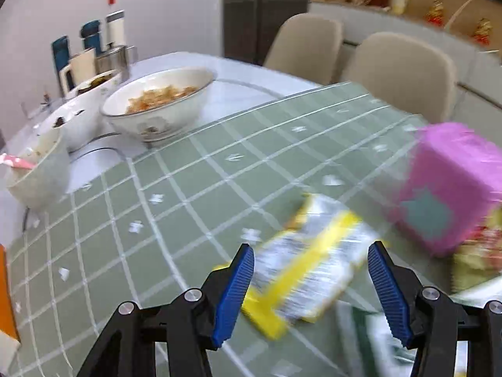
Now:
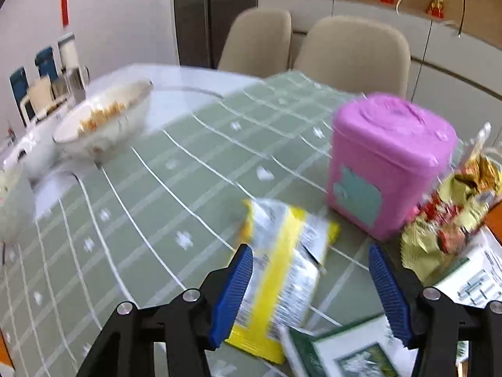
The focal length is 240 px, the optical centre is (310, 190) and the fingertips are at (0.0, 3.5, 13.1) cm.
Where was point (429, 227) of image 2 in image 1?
[480, 247]
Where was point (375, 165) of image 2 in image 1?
[452, 189]
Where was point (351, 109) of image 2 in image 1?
[433, 133]
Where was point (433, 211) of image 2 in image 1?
[484, 234]
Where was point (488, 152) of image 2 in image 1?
out of view
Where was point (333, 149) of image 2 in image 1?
[413, 168]
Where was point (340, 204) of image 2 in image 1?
[406, 220]
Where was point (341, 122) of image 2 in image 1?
[425, 146]
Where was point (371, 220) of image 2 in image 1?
[435, 237]
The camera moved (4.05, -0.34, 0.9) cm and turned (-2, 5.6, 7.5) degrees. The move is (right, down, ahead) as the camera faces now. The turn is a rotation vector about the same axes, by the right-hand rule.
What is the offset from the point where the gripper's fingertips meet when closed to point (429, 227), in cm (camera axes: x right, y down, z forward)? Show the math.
Same point in image 1: (480, 247)
Lens distortion: too large to triangulate
Depth ≈ 16.2 cm
Right of the camera ≈ 8.9 cm
Down from the camera ≈ 2.7 cm
From the fingertips = (right, down, depth) − fingertips = (8.9, 2.7, 16.2) − (0.0, 3.5, 13.1) = (8.9, -0.8, 3.1) cm
Between the fingers? no
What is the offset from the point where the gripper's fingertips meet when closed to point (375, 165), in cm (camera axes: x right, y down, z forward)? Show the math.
Same point in image 1: (452, 189)
Lens distortion: too large to triangulate
Depth ≈ 14.5 cm
Right of the camera ≈ 4.1 cm
Down from the camera ≈ -1.5 cm
From the fingertips = (right, down, depth) − fingertips = (4.1, -1.5, 14.5) − (0.0, 3.5, 13.1) = (4.1, -5.0, 1.4) cm
Between the fingers? no
